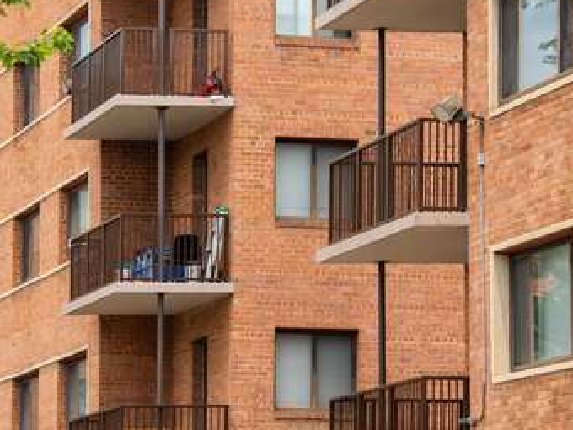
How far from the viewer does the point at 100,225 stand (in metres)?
43.9

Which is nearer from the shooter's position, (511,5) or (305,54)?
(511,5)

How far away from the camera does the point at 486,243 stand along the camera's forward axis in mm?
29741

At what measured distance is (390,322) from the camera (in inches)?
1606

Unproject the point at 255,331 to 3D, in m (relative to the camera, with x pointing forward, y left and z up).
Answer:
(41.06, 0.48, -1.79)

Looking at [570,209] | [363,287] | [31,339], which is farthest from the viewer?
[31,339]

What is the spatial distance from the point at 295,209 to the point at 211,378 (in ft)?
9.85

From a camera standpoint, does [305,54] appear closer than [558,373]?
No

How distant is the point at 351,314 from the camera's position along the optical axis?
41.2m

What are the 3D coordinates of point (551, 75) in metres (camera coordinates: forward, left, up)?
(28.50, -2.83, 1.49)

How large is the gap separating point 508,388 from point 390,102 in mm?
12915

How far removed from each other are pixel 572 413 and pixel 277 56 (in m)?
15.5

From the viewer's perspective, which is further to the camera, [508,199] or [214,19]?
[214,19]

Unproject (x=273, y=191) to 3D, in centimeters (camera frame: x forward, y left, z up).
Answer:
(4153, 20, 37)

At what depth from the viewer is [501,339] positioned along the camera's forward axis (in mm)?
29521

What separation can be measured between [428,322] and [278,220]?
283cm

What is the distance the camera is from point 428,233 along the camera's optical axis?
3174cm

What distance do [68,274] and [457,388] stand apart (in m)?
17.2

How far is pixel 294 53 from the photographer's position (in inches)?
1646

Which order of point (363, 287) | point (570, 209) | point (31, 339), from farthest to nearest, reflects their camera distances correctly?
1. point (31, 339)
2. point (363, 287)
3. point (570, 209)

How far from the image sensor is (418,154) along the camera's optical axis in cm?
3137

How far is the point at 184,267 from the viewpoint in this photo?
41.8 meters

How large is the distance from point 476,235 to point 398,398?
265 centimetres
